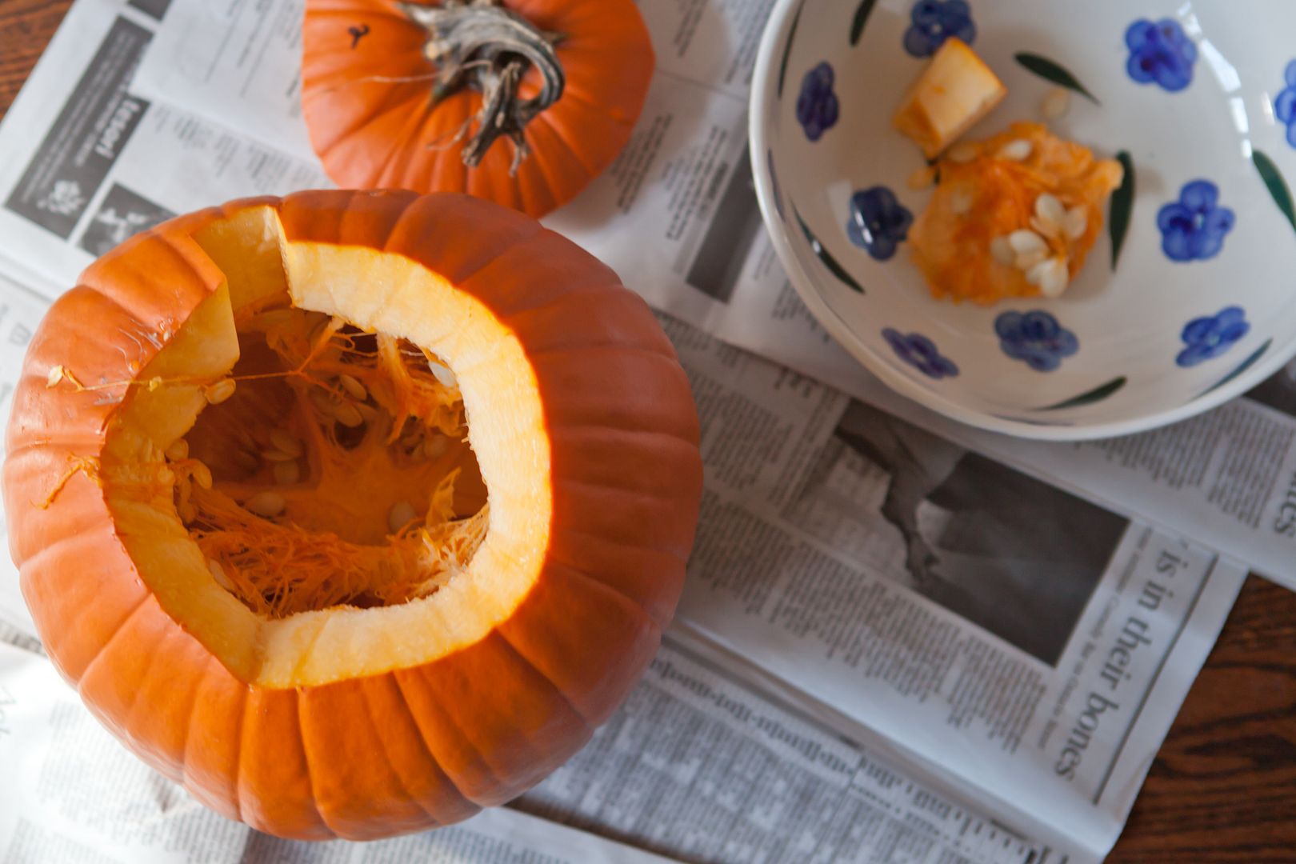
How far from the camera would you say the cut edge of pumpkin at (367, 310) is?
roughly 38.6 cm
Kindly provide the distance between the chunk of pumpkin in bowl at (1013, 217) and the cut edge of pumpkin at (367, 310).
roughly 31.3 cm
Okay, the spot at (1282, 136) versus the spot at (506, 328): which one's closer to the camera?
the spot at (506, 328)
